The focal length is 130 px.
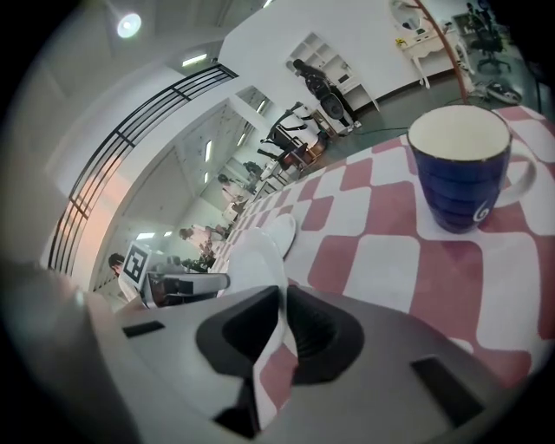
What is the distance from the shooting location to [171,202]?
3.738 metres

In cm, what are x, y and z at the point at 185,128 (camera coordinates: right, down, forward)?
(-184.1, -174.8, 181.3)

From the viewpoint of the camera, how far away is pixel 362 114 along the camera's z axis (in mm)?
2023

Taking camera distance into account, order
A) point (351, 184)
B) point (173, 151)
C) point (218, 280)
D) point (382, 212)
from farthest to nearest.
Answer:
point (173, 151) → point (351, 184) → point (218, 280) → point (382, 212)

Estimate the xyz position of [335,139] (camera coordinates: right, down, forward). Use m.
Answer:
(1.058, -1.688, 2.321)

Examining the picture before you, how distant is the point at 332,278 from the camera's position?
159mm

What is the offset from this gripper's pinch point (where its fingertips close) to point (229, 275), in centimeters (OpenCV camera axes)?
(-7.5, 2.9, 7.8)

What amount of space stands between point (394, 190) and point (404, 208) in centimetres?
3.7

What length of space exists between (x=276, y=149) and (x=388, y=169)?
2.332 meters

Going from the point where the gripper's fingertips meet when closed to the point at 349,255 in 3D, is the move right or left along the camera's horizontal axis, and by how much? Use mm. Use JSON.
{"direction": "right", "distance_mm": 93}

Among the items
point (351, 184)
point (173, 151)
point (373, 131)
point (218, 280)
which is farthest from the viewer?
point (173, 151)

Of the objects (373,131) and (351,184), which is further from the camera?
(373,131)

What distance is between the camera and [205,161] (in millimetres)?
4077

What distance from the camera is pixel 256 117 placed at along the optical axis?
8.498 feet

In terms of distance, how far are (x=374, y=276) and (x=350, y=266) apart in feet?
0.106

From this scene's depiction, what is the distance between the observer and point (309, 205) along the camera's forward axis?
0.303 metres

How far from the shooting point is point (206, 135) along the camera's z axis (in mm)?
3252

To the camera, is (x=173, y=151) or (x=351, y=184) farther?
(x=173, y=151)

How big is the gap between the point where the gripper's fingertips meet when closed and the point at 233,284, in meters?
0.104

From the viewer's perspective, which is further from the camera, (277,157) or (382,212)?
(277,157)

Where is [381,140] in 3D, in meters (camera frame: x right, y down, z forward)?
(1.241, -1.039, 1.277)

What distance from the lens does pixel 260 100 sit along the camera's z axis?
4.075 meters

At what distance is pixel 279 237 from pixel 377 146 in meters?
0.303

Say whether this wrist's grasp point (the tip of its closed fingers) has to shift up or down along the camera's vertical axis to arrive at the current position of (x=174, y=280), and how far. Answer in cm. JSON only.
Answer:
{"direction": "down", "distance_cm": 3.0}

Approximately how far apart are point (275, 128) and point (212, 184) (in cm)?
424.2

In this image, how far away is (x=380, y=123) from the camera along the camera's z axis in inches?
56.43

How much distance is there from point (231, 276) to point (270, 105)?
6518 mm
